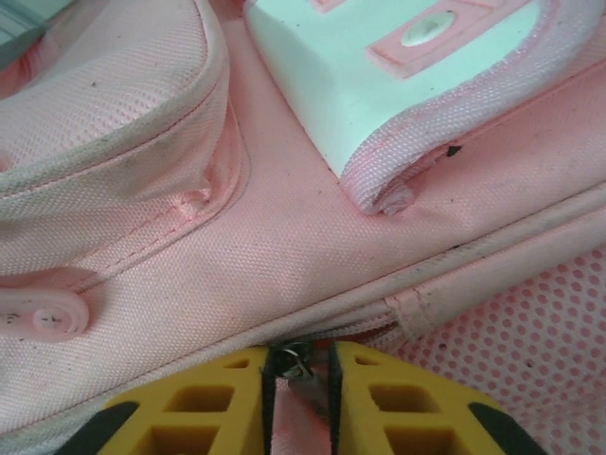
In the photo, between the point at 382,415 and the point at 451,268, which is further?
the point at 451,268

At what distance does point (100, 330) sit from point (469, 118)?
10.1cm

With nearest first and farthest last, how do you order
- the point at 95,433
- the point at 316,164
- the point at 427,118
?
the point at 95,433
the point at 427,118
the point at 316,164

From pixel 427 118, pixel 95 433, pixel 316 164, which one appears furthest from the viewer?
pixel 316 164

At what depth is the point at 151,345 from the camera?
91 mm

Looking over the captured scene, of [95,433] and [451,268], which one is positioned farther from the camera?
[451,268]

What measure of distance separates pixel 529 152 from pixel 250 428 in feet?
0.270

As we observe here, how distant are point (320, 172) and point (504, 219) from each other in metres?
0.047

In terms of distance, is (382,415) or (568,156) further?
(568,156)

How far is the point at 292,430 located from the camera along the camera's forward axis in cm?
8.8

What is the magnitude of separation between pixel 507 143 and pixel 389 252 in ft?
0.123

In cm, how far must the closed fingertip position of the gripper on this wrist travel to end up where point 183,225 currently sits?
4.9

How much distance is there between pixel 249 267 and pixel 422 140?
0.049m

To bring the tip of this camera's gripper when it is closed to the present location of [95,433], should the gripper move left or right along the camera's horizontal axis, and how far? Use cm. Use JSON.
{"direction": "left", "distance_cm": 3.2}

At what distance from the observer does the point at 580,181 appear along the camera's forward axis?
0.268 ft

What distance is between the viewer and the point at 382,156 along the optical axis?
0.080m

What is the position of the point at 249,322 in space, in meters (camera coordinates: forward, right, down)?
(0.088, -0.013, 0.023)

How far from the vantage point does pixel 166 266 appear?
0.313 feet

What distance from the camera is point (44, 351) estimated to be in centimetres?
9.7

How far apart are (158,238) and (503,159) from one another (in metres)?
0.087

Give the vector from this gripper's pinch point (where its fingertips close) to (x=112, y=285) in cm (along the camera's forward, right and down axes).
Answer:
(0.4, -5.2, -2.0)

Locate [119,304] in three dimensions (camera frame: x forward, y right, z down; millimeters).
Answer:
(96, -48, 20)

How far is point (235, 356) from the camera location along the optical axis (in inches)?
3.23

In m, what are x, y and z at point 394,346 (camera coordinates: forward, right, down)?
(0.092, 0.022, 0.030)

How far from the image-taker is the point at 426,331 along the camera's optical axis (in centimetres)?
9.2

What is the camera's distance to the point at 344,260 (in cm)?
8.8
